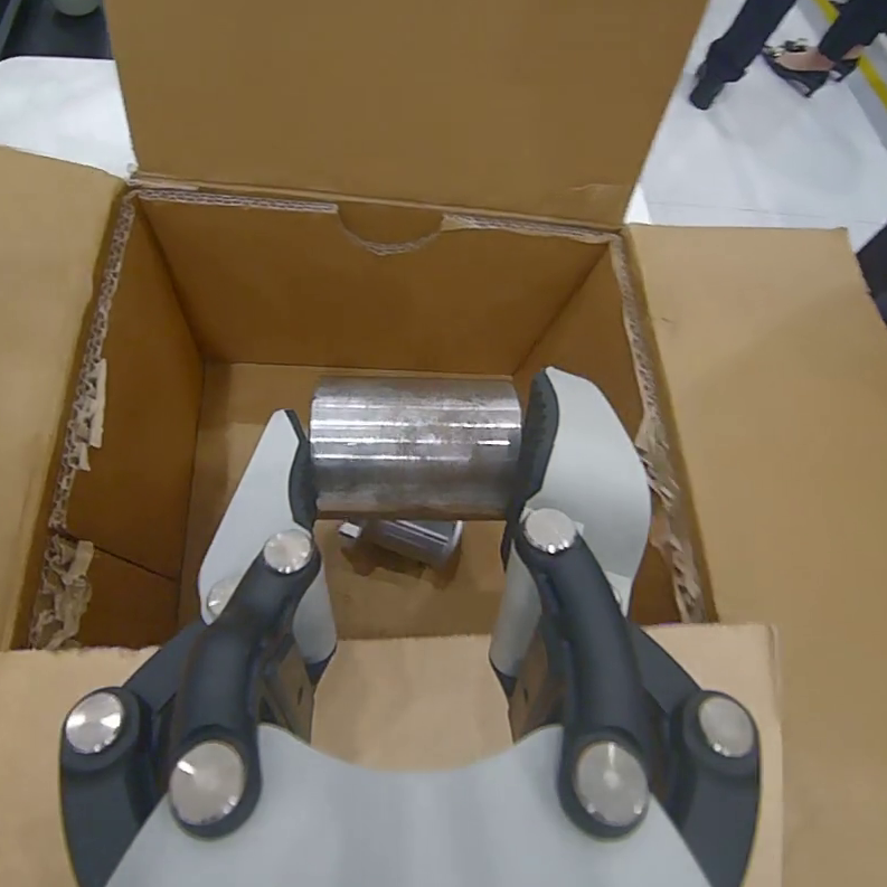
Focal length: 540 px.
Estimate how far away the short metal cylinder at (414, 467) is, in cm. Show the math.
True size ~ 3.3 cm
Opposite edges: (414, 520), (416, 375)
Size in the image = sqrt((416 - 414)**2 + (520 - 375)**2) = 145 px
Distance = focal length * true size / size in the image = 540 * 3.3 / 145 = 12.3 cm
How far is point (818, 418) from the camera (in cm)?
22.5
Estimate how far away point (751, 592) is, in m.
0.19
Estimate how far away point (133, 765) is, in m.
0.06
